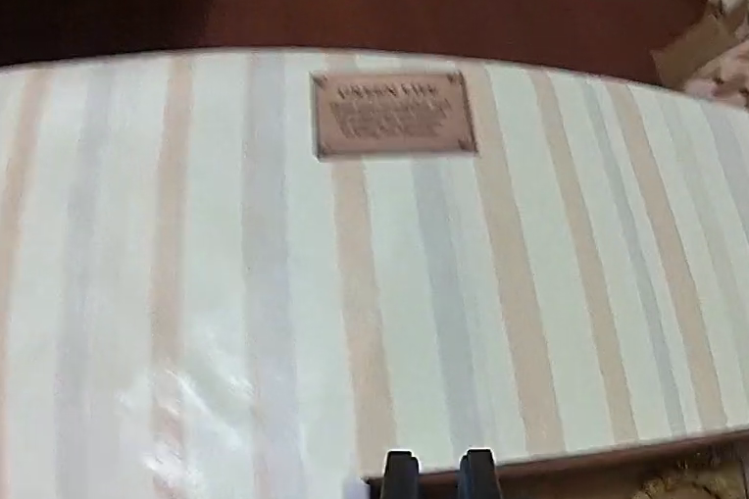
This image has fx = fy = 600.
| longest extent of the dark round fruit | not found |
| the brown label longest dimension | 75 millimeters |
